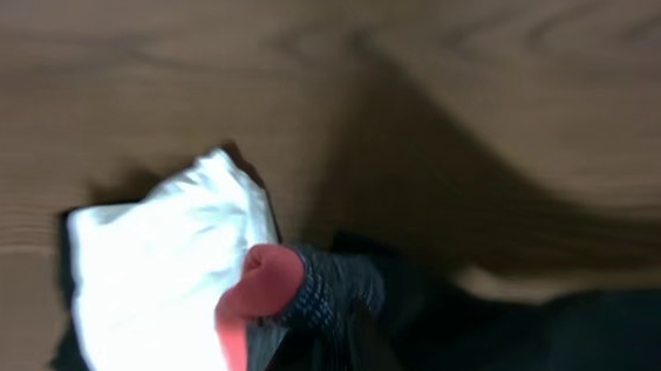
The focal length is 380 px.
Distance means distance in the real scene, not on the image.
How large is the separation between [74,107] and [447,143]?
17.91 inches

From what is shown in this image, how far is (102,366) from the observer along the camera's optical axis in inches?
13.54

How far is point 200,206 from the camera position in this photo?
0.39m

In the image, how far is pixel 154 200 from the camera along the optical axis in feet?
1.24

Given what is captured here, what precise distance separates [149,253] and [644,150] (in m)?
0.53

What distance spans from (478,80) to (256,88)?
25.8 cm

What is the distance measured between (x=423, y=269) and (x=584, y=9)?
0.35m

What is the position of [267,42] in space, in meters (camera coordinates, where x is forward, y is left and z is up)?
(0.456, 0.075, 0.172)

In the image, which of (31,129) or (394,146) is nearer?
(394,146)

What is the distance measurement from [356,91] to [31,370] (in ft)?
1.65

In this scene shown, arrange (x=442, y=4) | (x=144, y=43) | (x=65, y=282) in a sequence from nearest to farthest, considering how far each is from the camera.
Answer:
(x=65, y=282), (x=442, y=4), (x=144, y=43)

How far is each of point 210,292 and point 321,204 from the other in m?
0.15

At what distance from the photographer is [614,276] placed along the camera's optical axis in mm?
397

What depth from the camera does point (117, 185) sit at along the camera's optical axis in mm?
457

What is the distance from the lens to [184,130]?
1.497 ft

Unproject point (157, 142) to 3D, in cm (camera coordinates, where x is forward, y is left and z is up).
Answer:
(45.8, 20.8, 5.2)

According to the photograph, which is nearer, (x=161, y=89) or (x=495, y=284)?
(x=495, y=284)

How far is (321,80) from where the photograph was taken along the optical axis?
17.56 inches

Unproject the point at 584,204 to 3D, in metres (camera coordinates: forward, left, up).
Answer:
(0.406, -0.275, -0.020)

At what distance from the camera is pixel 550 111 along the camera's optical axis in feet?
1.37

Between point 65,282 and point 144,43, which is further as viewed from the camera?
point 144,43

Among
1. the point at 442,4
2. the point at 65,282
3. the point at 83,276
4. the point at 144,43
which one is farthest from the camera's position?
the point at 144,43

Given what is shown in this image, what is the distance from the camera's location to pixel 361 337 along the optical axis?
0.07 m
